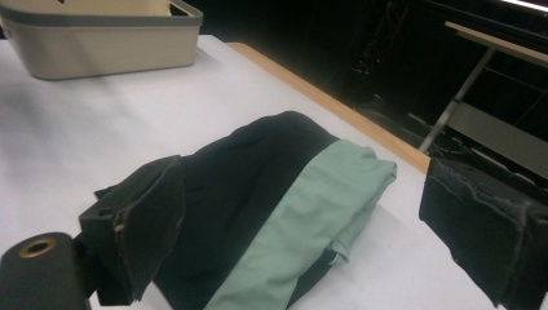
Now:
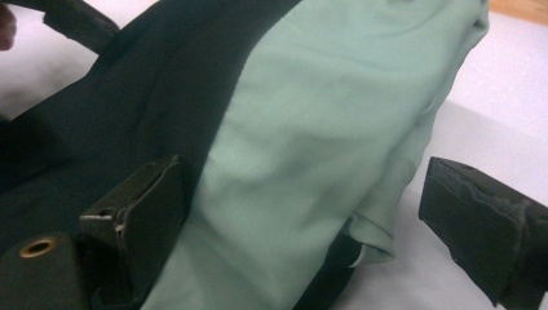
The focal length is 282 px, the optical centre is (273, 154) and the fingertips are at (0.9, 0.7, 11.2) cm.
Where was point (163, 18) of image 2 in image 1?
[270, 137]
